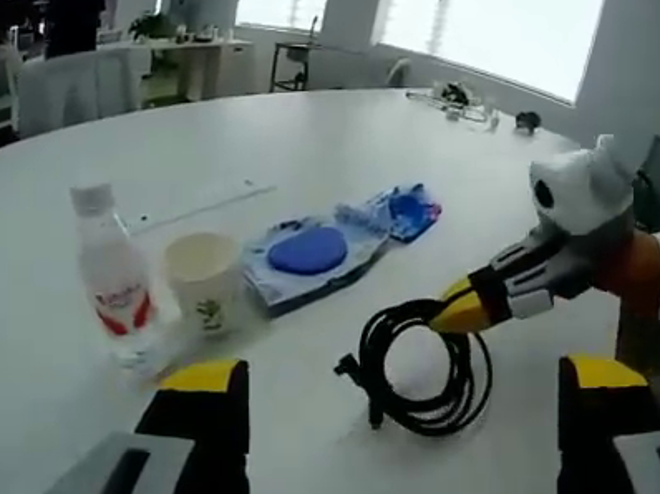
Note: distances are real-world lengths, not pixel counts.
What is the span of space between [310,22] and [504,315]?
3604 mm

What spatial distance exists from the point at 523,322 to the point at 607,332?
139 mm

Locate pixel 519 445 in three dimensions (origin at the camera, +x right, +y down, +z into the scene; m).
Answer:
(0.156, 0.184, 0.242)

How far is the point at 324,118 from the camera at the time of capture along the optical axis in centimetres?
97.1

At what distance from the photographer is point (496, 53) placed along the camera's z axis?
195.4 cm

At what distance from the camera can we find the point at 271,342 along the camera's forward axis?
1.078ft

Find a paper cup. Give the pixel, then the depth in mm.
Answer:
(203, 280), 273 mm

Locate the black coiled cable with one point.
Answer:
(425,368)

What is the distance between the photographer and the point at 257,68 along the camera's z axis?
3651mm

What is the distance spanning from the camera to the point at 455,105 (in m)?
1.52

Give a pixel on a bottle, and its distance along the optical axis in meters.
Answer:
(110, 285), 0.208 meters

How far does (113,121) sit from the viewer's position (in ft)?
2.57

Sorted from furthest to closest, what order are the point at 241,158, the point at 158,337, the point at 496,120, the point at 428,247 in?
the point at 496,120, the point at 241,158, the point at 428,247, the point at 158,337

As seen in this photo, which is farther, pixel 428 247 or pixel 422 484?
pixel 428 247

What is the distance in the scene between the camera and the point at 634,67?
1279mm

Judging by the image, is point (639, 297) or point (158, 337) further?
point (158, 337)

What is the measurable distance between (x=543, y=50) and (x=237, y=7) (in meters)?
3.79

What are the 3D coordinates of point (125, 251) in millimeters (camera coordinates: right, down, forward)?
(-144, 7, 214)

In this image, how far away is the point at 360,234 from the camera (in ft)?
1.56

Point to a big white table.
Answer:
[14, 297]

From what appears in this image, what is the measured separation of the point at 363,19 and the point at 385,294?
290.6 cm
